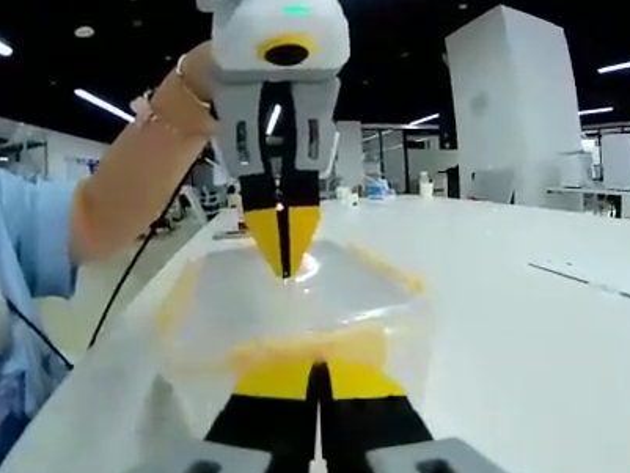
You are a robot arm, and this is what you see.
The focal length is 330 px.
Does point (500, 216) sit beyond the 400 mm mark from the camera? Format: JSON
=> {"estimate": true}
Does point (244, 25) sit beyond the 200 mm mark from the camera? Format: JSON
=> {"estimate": false}
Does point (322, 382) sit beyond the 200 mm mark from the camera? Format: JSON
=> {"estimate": false}
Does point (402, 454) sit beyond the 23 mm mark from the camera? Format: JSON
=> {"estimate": true}
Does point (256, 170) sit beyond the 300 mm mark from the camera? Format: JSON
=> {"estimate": false}
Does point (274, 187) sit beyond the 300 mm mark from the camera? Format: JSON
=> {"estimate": false}
